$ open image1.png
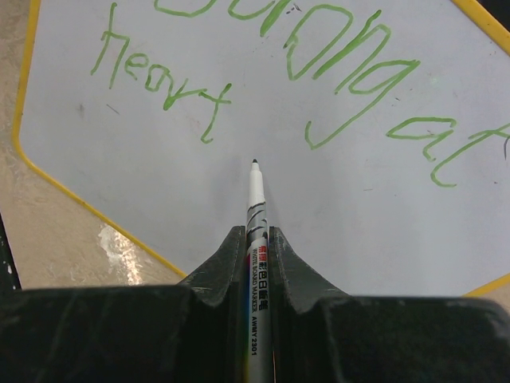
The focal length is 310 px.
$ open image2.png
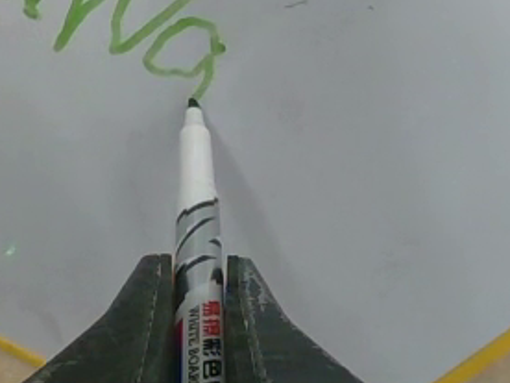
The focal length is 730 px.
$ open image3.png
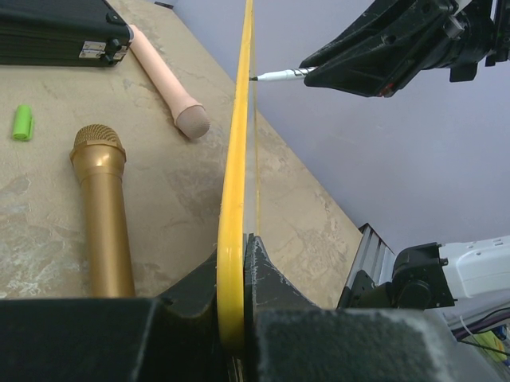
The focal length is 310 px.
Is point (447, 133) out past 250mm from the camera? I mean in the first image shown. nope
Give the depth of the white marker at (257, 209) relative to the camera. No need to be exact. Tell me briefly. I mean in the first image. Estimated at 147mm.
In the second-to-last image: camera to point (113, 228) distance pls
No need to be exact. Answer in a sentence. The depth is 203mm.
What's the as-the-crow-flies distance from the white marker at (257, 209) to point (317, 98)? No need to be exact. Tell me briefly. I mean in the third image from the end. Best guess: 71mm.
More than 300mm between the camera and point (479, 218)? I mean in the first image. nope
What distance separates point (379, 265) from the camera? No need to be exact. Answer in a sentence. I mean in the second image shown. The depth is 196mm.
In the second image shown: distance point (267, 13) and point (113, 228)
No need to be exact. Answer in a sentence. It comes to 79mm.
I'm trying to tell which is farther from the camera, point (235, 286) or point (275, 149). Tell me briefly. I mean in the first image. point (275, 149)
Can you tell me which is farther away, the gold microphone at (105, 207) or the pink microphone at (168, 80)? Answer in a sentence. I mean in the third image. The pink microphone lies farther out.
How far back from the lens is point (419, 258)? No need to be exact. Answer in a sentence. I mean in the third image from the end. I'd say 199mm.
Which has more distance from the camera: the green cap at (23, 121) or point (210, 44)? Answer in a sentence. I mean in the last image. Point (210, 44) is deeper.
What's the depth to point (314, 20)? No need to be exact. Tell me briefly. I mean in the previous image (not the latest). 156mm.
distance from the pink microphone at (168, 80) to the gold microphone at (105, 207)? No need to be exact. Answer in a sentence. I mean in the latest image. The distance is about 273mm.
